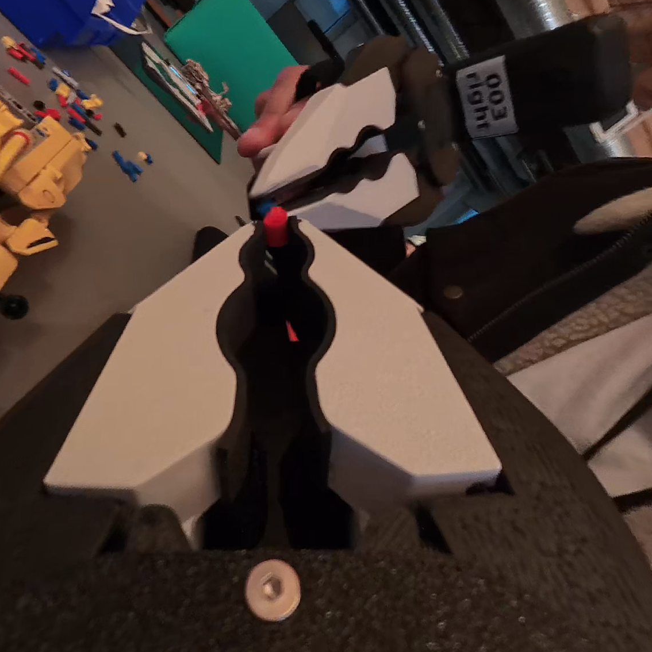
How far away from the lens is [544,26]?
3.287 m

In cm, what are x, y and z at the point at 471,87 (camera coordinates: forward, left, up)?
(24.3, -7.7, 13.1)

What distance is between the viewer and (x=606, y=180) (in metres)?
0.367

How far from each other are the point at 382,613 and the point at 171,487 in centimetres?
3.1

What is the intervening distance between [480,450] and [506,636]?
0.025m

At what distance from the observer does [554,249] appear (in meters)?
0.337

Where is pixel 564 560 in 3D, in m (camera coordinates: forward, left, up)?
(0.063, -0.028, -0.027)

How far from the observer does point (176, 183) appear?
50.1cm

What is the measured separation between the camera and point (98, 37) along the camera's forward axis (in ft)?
1.528

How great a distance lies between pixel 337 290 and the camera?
10.3 cm

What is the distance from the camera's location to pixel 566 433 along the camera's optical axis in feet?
0.904

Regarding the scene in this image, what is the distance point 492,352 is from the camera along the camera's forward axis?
31.6 centimetres

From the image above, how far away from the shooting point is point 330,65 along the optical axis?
0.198 m

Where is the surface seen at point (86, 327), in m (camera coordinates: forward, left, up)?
(0.227, 0.123, 0.001)
